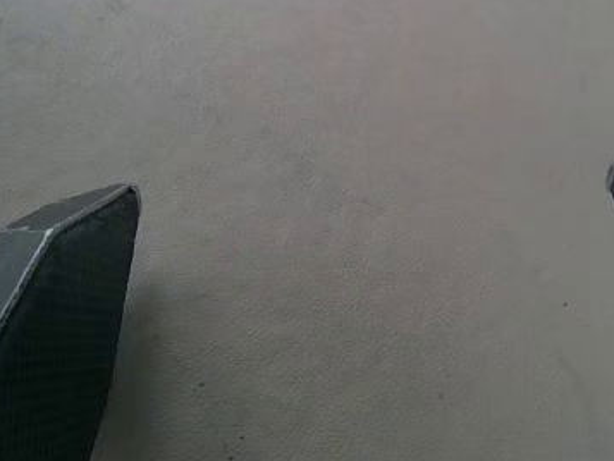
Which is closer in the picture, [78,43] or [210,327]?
[210,327]

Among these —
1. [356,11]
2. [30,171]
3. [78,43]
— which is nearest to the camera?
[30,171]

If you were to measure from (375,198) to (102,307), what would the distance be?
0.185 ft

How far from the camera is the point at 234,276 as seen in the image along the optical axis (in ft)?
0.368

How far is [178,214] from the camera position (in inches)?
4.58

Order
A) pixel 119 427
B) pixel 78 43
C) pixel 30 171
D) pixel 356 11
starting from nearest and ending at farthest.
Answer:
pixel 119 427
pixel 30 171
pixel 78 43
pixel 356 11

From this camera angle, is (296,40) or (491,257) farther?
(296,40)

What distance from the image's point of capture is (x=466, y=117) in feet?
0.483

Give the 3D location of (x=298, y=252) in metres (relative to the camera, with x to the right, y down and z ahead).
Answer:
(-0.001, 0.004, 0.117)

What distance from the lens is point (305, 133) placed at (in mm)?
133

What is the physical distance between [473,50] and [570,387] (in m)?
0.087

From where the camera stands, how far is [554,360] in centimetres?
11.4

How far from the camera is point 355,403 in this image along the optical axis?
105 millimetres

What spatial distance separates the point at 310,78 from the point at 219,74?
0.76 inches

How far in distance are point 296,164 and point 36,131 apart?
47 millimetres

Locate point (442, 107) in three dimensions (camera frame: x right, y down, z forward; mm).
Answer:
(30, -27, 147)

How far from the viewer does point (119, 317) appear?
0.097 meters

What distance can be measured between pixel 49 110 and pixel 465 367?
87mm

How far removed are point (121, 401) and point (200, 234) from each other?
0.100 feet

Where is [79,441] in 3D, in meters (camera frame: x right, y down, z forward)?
(-0.026, 0.024, 0.081)

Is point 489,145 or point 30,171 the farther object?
point 489,145

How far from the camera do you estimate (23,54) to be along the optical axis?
0.432 feet

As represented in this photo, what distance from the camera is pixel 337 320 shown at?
0.366 ft
